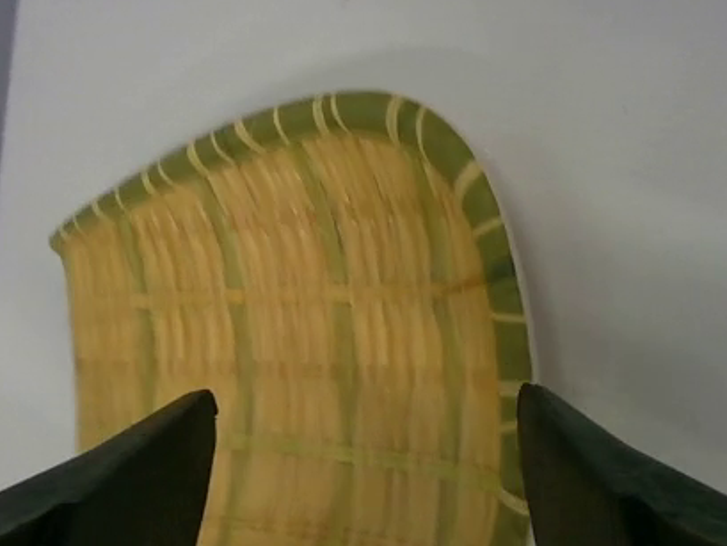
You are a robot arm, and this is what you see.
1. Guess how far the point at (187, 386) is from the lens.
25.8 centimetres.
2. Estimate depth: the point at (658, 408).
16.8 centimetres.
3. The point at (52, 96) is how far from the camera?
38.0 centimetres.
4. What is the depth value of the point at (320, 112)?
19.7 centimetres.
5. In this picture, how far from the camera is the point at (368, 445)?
19.7 centimetres.
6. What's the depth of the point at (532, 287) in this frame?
19.2 centimetres.
